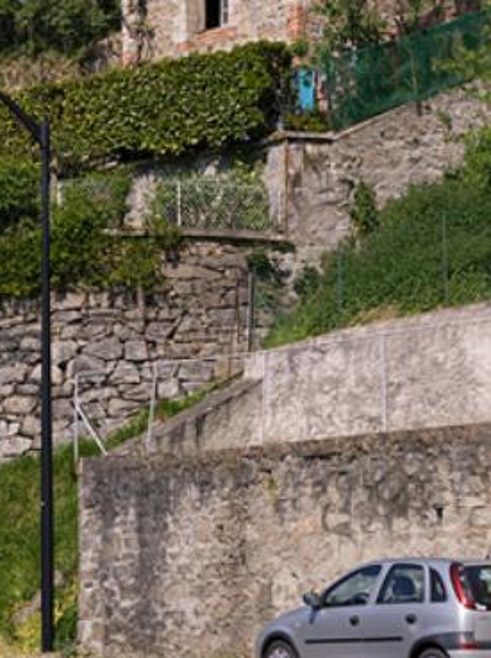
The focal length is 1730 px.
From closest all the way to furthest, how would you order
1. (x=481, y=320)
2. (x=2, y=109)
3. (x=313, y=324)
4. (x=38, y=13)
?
(x=481, y=320), (x=313, y=324), (x=2, y=109), (x=38, y=13)

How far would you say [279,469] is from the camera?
75.3ft

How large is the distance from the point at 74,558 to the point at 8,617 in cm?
143

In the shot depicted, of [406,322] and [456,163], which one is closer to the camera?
[406,322]

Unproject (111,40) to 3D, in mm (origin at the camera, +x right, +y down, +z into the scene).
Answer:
(-3373, -7235, 44076)

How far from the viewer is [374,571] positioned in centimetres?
1886

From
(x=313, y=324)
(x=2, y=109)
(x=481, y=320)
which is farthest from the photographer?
(x=2, y=109)

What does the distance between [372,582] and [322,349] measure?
7.97 metres

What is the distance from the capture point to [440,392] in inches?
962

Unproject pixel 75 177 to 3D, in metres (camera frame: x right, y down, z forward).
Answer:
(-3.46, -3.07, 35.52)

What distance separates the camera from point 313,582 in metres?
22.2

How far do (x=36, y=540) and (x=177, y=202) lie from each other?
747cm

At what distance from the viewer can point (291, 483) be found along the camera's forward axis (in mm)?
22744

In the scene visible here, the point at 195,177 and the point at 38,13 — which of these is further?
the point at 38,13

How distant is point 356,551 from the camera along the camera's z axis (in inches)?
856

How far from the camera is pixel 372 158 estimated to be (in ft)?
110

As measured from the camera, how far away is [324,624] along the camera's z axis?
1923cm

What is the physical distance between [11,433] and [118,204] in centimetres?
484

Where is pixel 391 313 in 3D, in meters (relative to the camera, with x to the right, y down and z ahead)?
(2.39, -0.24, 28.32)

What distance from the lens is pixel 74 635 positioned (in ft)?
85.4

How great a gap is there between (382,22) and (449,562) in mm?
20416

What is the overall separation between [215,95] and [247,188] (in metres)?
2.18

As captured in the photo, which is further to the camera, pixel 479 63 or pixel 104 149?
pixel 104 149
